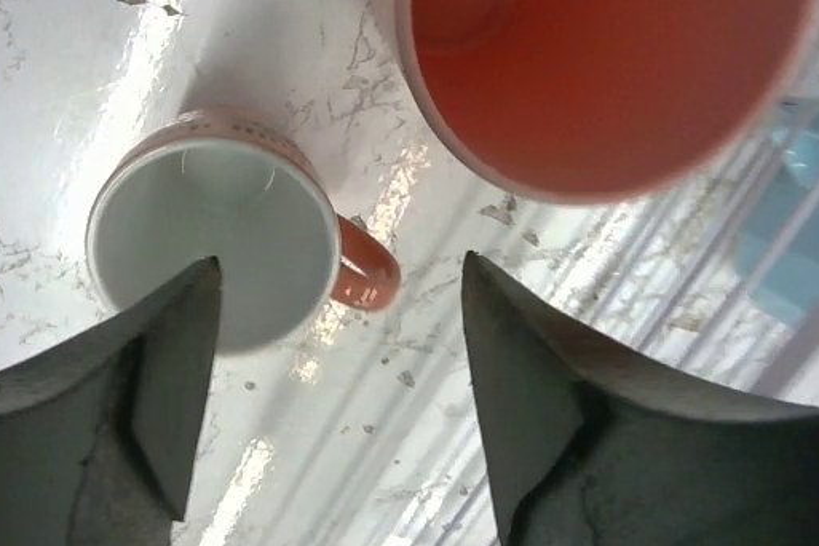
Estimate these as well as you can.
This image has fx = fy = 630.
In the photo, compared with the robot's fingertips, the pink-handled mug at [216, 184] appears higher.
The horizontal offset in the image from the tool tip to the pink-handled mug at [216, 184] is 51 mm left.
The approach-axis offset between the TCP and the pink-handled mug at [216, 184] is 85 mm.
